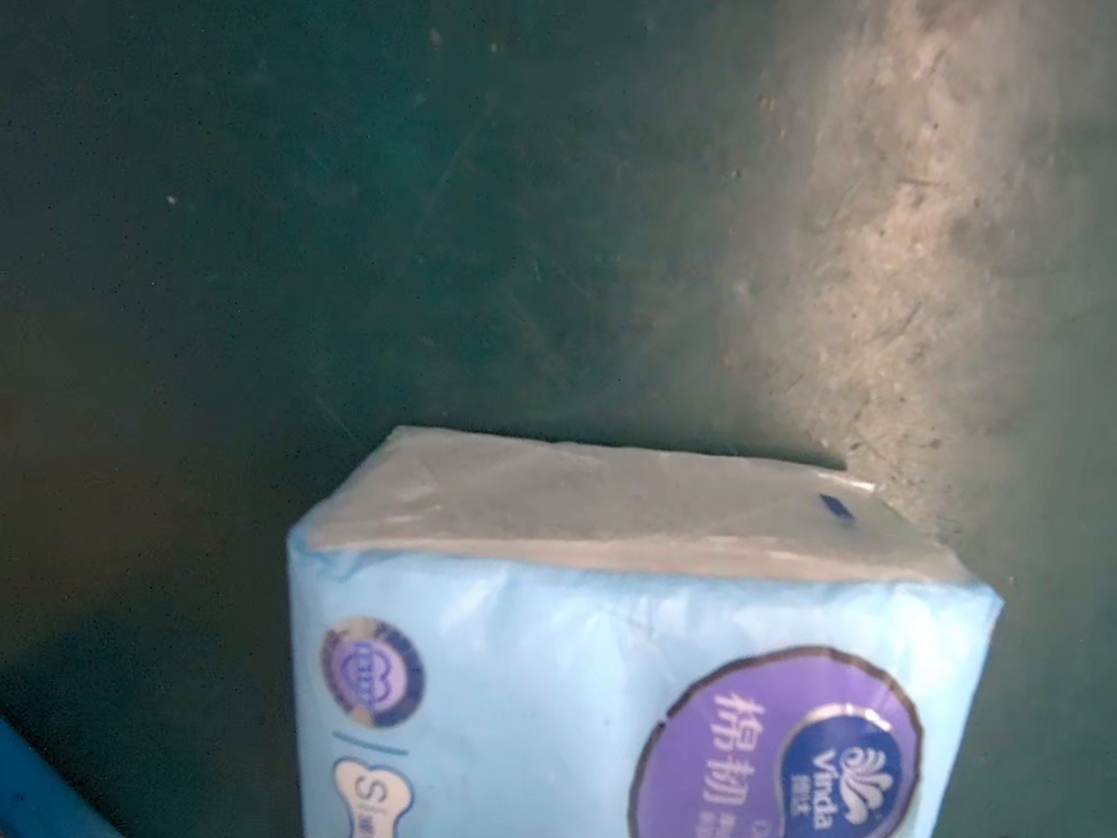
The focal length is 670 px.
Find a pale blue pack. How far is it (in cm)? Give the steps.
Position in the image: (639, 666)
Edge pixels: (299, 728), (963, 728)
Apparent size = 963 - 299 = 664 px
Real size: about 9.6 cm
Distance = focal length * real size / apparent size = 670 * 9.6 / 664 = 9.7 cm
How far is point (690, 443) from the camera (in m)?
0.143
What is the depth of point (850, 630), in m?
0.090
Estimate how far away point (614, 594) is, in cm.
8.7
